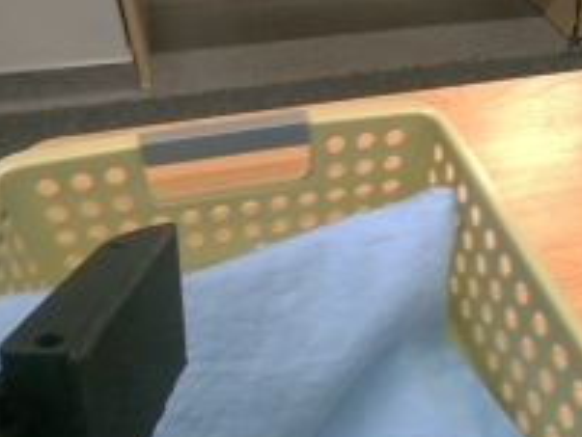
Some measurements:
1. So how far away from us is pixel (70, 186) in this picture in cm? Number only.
29.3
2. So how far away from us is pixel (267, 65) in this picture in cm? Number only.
162.3
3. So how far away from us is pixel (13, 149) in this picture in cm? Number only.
141.5
